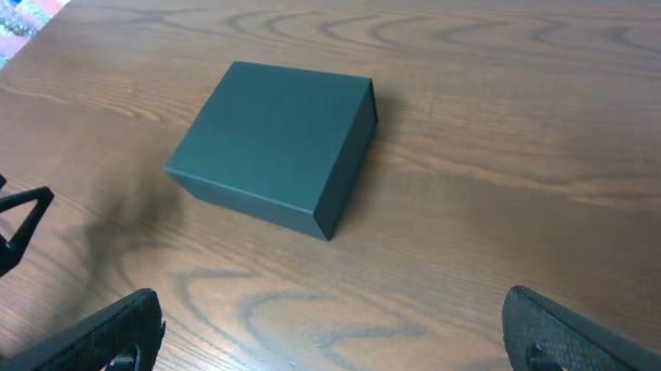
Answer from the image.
pixel (x=632, y=103)–pixel (x=92, y=357) distance (centimetres) = 56.1
pixel (x=221, y=311) depth from viewpoint (centimetres) = 40.4
pixel (x=344, y=96) depth estimate (centimetres) = 41.1
distance camera to pixel (x=482, y=231) (centimetres) = 38.9
pixel (x=228, y=220) depth value (centimetres) = 46.2
pixel (x=92, y=357) camera distance (centimetres) = 6.8
measured depth of pixel (x=632, y=103) (centimetres) = 42.6
sensor-to-pixel (x=195, y=266) distance (centimetres) = 43.9
